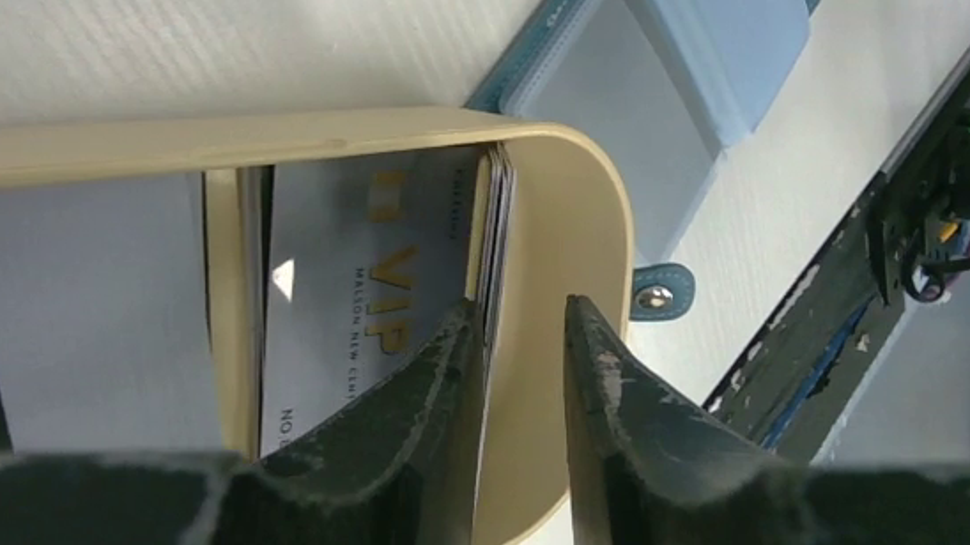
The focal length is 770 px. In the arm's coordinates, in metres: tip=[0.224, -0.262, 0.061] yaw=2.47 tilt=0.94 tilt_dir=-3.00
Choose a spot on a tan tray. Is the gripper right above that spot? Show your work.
Tan tray: pixel (572, 222)
Spot straight below the gripper: (382, 253)
Error right in the picture ≈ 0.036 m
Error up in the picture ≈ 0.007 m
Picture right, in the arm's axes = (cos(yaw), sin(yaw)) = (cos(2.47), sin(2.47)) = (-0.783, 0.622)
Picture up, in the arm's axes = (-sin(yaw), cos(yaw)) = (-0.622, -0.783)
Move = error right × picture right + error up × picture up = 0.036 × (-0.783, 0.622) + 0.007 × (-0.622, -0.783) = (-0.033, 0.017) m
New position = tip + move = (0.224, -0.262) + (-0.033, 0.017) = (0.191, -0.245) m
Distance to move = √((-0.033)² + 0.017²) = 0.037 m
Lined up (within 0.02 m)? 0.037 ≥ 0.02, so no
